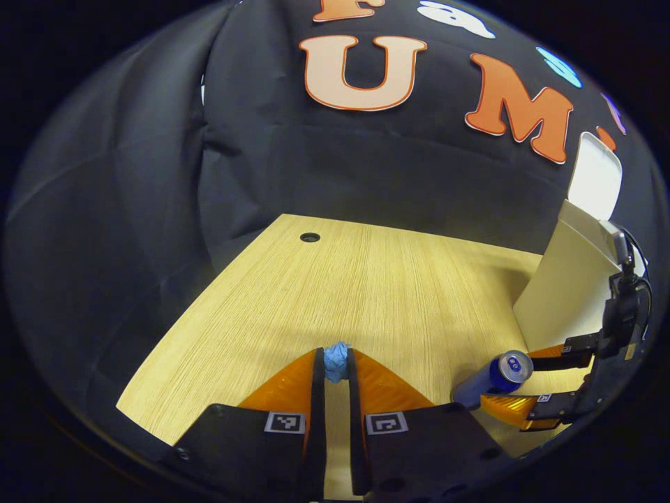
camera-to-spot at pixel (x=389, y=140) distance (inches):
18.5
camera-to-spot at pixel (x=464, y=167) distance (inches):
18.4
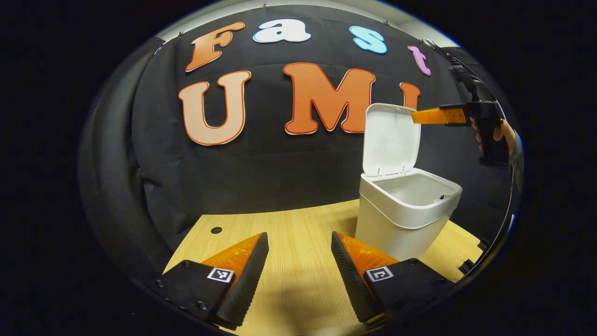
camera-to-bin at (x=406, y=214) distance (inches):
6.7
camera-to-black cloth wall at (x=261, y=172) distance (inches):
21.9
